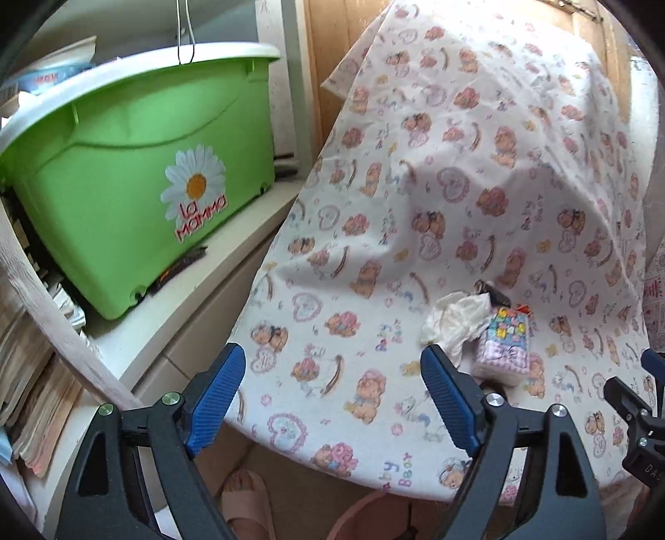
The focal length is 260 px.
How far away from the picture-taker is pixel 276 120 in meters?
0.46

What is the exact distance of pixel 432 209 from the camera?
239mm

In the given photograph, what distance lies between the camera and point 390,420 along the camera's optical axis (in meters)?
0.17

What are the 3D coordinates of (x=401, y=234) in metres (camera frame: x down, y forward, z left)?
(-0.044, 0.249, -0.072)

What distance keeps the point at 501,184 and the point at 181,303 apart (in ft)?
1.18

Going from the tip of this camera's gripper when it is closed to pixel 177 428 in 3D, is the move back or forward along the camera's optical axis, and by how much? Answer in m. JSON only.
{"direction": "back", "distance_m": 0.073}

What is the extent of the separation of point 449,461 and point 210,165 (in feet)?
1.35

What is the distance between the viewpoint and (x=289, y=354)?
0.734ft

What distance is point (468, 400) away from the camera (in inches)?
2.64

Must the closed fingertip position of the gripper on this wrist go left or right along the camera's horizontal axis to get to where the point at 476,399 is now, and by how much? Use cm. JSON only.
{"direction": "right", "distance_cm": 4.8}

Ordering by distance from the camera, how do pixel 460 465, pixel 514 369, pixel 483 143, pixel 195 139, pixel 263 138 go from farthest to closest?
pixel 263 138
pixel 195 139
pixel 483 143
pixel 514 369
pixel 460 465

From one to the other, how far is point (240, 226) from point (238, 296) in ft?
0.35

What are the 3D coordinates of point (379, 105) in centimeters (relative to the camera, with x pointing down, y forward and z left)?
(-22.9, 28.1, -6.5)

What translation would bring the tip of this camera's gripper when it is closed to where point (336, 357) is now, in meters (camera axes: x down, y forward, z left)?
(0.036, 0.088, -0.006)

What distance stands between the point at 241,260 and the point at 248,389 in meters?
0.19

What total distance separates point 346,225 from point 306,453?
9.41 inches

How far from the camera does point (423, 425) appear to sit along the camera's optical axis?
0.541ft

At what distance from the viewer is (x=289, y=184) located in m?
0.47

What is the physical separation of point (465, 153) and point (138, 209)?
348 mm

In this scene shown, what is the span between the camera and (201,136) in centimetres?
25.6

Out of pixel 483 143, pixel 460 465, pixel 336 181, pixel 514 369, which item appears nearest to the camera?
pixel 460 465

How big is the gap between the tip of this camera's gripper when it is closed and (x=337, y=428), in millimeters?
90

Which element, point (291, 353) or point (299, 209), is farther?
point (299, 209)

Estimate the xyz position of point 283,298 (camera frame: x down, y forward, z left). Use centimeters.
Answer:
(2.2, 26.7, 5.0)

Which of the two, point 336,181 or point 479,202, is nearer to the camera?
point 479,202

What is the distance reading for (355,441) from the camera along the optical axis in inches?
6.35

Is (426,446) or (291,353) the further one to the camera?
(291,353)
